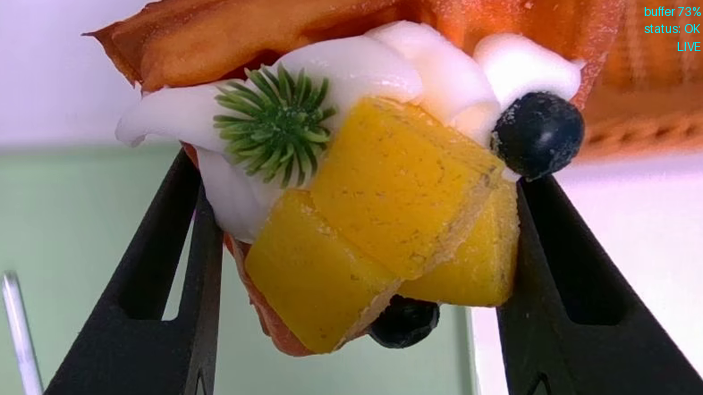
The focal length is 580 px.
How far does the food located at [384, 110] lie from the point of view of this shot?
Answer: 8.4 cm
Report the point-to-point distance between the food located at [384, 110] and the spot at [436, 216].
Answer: 1.7 cm
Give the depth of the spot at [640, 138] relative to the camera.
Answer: 24.8 cm
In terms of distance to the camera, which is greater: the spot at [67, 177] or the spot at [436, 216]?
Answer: The spot at [67, 177]
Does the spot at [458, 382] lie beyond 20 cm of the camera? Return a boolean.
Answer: True
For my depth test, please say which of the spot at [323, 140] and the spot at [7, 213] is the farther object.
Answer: The spot at [7, 213]
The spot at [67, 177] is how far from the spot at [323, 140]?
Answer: 30.8 cm
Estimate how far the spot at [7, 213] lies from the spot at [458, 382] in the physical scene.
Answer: 28.8 cm
